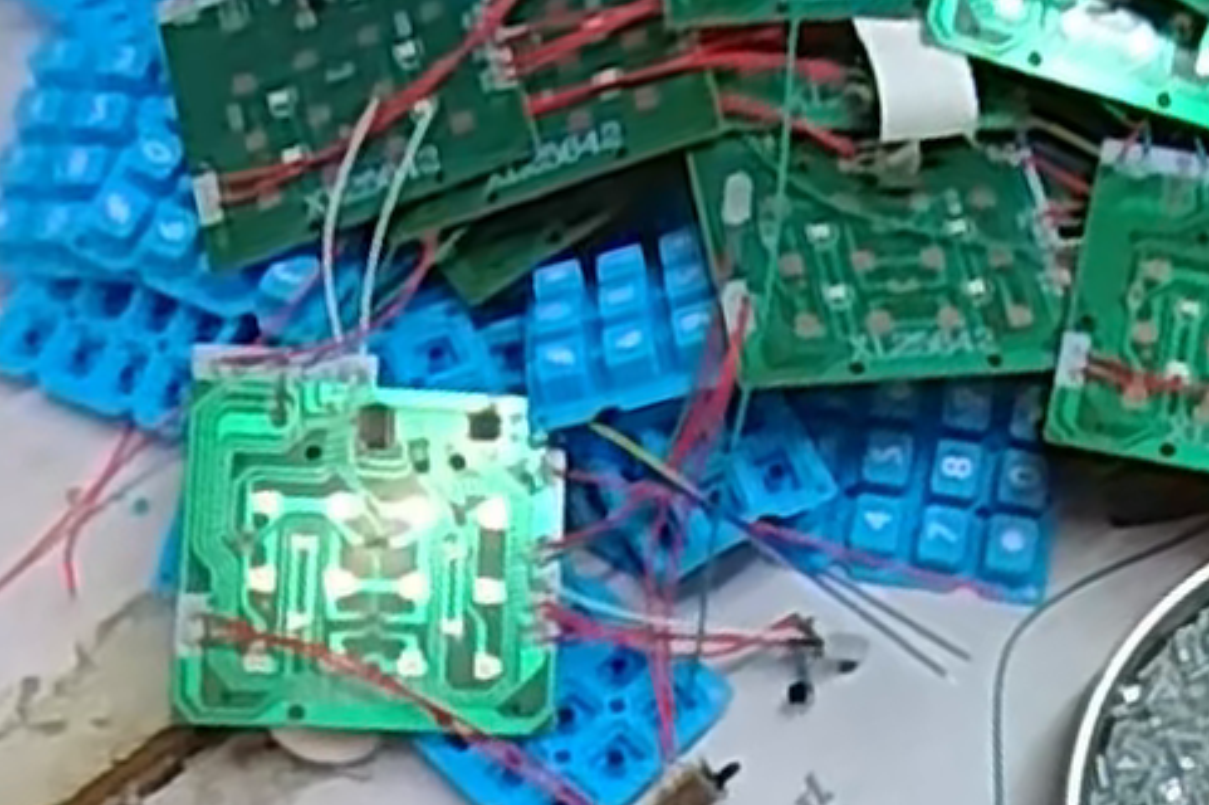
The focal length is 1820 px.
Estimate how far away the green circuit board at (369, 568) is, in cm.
35.8
